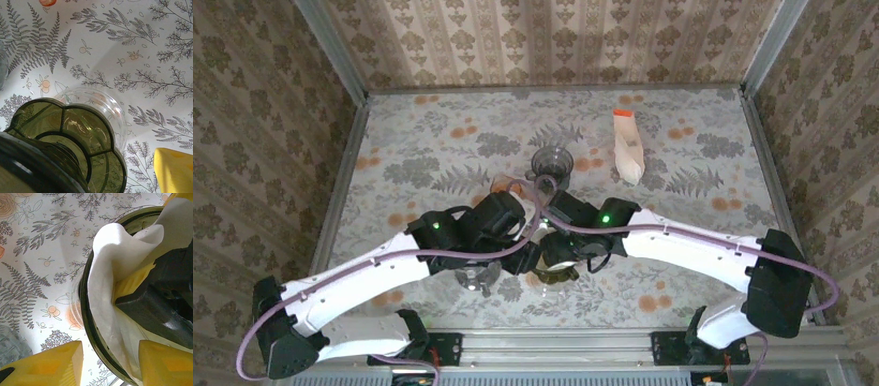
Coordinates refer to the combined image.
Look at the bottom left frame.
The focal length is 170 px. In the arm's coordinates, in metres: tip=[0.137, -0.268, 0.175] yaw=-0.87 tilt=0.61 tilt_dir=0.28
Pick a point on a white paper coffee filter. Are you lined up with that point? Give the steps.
White paper coffee filter: pixel (106, 269)
Spot straight below the gripper: (111, 347)
Offset right in the image: about -0.006 m
Offset up in the image: about 0.041 m
Image right, in the arm's axes = (cos(yaw), sin(yaw)) = (cos(-0.87), sin(-0.87)) = (0.645, -0.764)
Image up, in the arm's axes = (-sin(yaw), cos(yaw)) = (0.764, 0.645)
Move = offset right * image right + offset up * image up = -0.006 * (0.645, -0.764) + 0.041 * (0.764, 0.645) = (0.027, 0.031) m
Goal = tip + move = (0.137, -0.268) + (0.027, 0.031) = (0.164, -0.237) m
Length of the move = sqrt(0.027^2 + 0.031^2) = 0.041 m
Lined up (within 0.02 m)? 0.041 >= 0.02, so no
